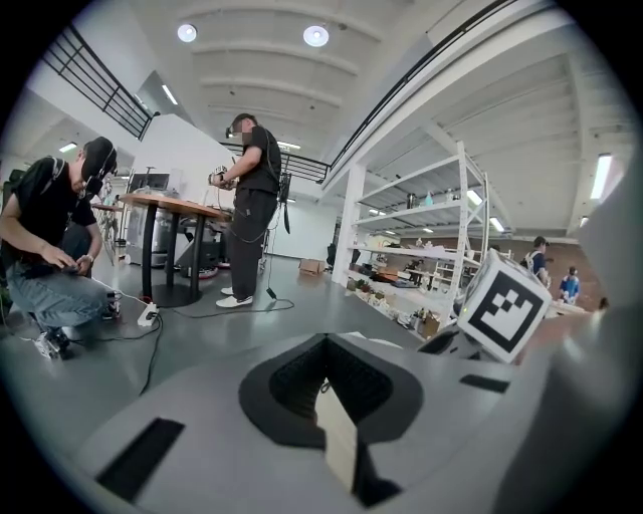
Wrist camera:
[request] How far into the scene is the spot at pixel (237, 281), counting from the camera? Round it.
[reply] 1.11 m
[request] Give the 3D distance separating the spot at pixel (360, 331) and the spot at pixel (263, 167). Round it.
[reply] 1.51 m
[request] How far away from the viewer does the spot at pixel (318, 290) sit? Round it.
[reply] 2.13 m
